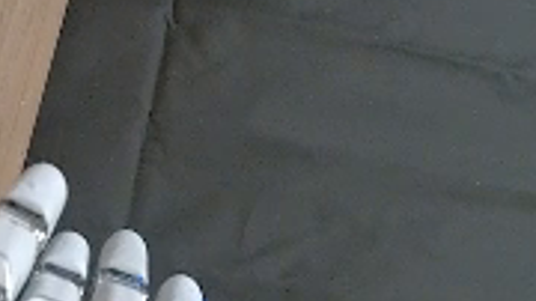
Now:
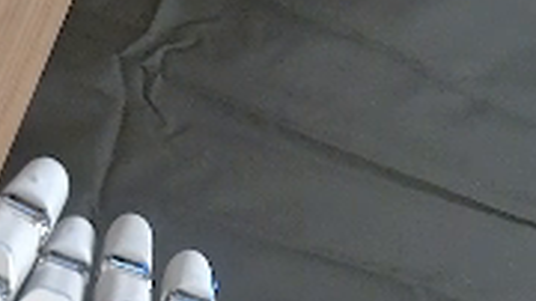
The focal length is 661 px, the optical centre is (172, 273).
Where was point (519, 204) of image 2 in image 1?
out of view
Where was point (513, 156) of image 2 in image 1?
out of view
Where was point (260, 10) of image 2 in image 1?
out of view
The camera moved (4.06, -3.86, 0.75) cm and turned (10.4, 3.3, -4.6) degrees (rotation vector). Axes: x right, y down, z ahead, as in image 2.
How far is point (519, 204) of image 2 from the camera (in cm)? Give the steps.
Same point in image 1: out of view, so can't triangulate
Estimated depth: about 59.6 cm
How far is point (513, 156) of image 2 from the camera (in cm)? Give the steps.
Same point in image 1: out of view, so can't triangulate
Estimated depth: about 60.6 cm
